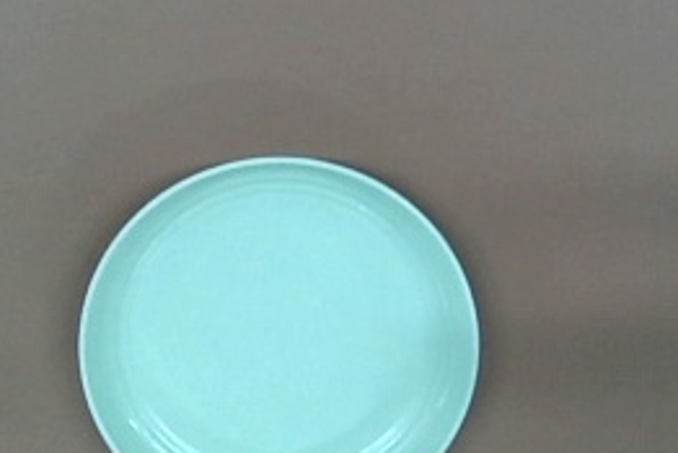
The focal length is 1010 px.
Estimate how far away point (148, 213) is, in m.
0.484
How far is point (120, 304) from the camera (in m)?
0.503
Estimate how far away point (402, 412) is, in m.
0.520
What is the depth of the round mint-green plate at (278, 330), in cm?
50.2
